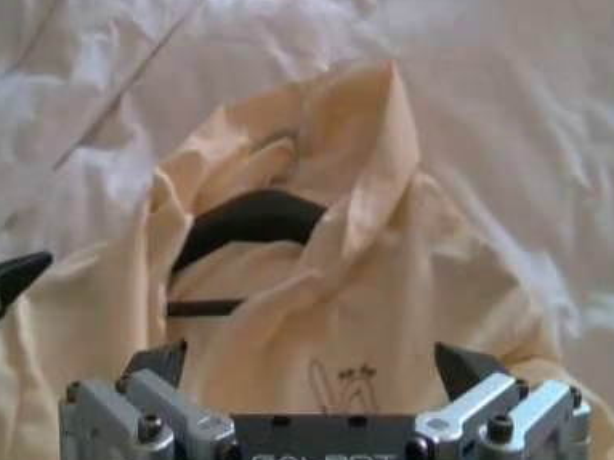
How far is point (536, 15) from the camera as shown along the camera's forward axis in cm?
61.7

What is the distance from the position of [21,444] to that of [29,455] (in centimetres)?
1.3

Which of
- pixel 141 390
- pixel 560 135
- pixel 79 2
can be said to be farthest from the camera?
pixel 79 2

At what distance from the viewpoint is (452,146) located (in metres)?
0.51

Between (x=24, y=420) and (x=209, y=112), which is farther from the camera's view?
(x=209, y=112)

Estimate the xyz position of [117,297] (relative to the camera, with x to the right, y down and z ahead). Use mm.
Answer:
(-164, 43, 445)

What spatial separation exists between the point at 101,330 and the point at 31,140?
10.96 inches

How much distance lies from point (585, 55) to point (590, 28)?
4.4cm

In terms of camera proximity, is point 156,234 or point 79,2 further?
point 79,2

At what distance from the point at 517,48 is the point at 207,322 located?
1.337ft

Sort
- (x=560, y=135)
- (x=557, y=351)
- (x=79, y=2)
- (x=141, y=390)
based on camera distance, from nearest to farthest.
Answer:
1. (x=141, y=390)
2. (x=557, y=351)
3. (x=560, y=135)
4. (x=79, y=2)

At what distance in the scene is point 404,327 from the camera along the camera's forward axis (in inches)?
14.67

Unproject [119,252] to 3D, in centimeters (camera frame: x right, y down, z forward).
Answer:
(-16.9, 1.5, 46.3)

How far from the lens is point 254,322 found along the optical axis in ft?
1.32

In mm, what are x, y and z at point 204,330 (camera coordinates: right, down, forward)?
(-84, 62, 428)

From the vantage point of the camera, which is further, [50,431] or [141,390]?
[50,431]

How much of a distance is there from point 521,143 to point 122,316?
0.38 metres

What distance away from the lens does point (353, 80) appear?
54.2cm

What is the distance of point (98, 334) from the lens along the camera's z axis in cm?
44.0

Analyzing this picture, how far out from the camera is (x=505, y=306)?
0.36m

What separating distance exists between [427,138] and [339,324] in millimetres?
205

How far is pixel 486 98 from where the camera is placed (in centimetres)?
54.4

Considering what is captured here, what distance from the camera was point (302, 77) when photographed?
632 millimetres
